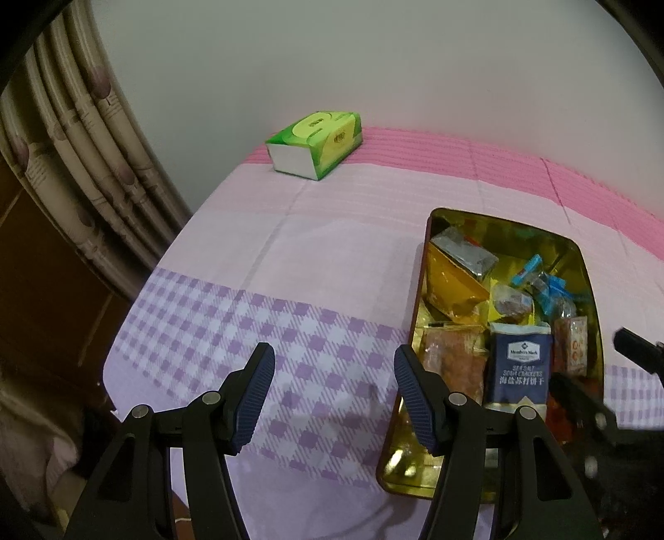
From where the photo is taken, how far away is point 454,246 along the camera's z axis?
21.3 centimetres

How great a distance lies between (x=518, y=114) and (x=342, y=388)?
0.492 metres

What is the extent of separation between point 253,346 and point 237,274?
9.0 centimetres

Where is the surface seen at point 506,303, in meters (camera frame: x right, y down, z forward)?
(0.147, 0.017, 0.182)

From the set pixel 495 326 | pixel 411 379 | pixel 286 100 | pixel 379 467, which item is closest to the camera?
pixel 411 379

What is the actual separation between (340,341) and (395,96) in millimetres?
418

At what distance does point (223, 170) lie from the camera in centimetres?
64.9

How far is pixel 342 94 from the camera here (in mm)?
380

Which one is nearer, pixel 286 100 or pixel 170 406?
pixel 170 406

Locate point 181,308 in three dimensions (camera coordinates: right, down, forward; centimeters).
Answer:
(-17.6, 2.8, 25.8)

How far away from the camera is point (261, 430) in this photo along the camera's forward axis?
17.7cm

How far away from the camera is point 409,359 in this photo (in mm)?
99

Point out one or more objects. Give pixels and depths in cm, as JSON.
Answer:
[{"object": "table", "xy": [316, 258], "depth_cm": 26.4}, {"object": "green tissue box", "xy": [316, 146], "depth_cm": 30.3}]

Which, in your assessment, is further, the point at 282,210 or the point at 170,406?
the point at 282,210

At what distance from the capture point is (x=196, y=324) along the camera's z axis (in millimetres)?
243

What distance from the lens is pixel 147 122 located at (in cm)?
53.1

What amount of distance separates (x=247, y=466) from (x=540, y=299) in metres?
0.298

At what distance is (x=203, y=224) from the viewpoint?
1.101ft
